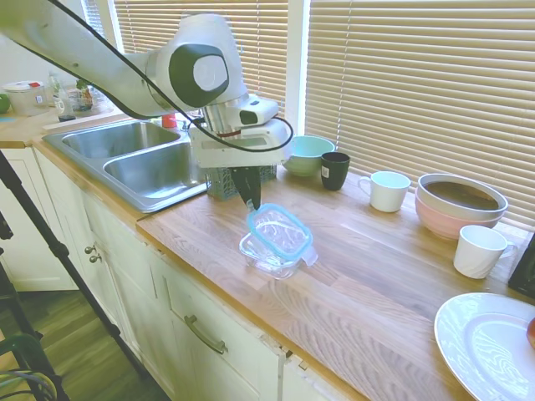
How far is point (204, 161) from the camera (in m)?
0.65
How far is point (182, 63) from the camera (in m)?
0.44
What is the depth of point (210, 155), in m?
0.64
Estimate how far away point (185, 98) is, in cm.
45.6
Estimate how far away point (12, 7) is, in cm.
29.4
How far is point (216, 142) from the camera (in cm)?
61.7
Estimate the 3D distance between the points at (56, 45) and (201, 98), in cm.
17.8
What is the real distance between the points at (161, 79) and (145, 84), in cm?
3.7
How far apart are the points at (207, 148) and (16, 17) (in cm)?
35.2
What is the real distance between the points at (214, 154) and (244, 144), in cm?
7.3
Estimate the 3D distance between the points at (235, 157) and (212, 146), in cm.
5.1
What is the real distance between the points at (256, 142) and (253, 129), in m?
0.03
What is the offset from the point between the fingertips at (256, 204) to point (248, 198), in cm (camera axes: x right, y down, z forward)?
-1.4, -1.2, -1.4
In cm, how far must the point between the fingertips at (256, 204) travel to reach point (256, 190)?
3.8
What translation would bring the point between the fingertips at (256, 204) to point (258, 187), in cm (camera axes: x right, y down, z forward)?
0.6, -3.3, -1.9
